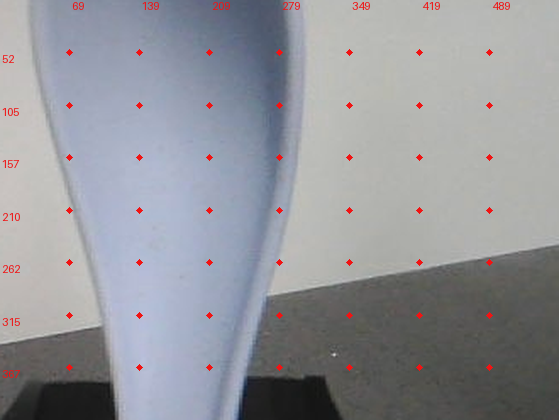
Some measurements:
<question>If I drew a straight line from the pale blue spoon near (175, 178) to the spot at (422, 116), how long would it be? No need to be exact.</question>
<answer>around 71 centimetres</answer>
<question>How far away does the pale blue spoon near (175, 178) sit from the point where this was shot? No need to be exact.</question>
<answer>around 12 centimetres</answer>
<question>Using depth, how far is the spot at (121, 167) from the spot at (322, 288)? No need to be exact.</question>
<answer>around 73 centimetres</answer>
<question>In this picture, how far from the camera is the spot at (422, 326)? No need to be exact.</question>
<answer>around 77 centimetres</answer>
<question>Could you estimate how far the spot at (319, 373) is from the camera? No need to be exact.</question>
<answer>around 70 centimetres</answer>
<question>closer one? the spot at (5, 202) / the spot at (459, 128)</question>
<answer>the spot at (5, 202)</answer>
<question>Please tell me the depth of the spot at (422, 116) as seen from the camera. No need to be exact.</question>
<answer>around 81 centimetres</answer>
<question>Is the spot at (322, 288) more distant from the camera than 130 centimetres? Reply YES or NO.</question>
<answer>NO</answer>
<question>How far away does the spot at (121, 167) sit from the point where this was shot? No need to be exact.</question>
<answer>around 12 centimetres</answer>
